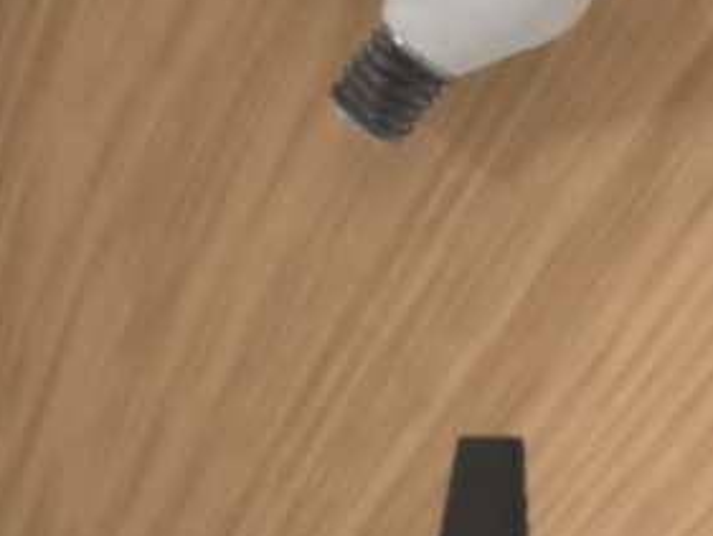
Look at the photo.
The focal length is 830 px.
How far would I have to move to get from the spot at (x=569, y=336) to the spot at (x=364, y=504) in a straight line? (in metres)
Around 0.11 m.

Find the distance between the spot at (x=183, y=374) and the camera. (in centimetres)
Around 30 cm.

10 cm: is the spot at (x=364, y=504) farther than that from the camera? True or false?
True.

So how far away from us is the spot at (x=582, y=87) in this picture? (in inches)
Around 9 in.

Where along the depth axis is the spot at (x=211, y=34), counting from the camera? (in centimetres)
Around 24 cm.

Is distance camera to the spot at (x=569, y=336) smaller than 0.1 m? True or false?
False.

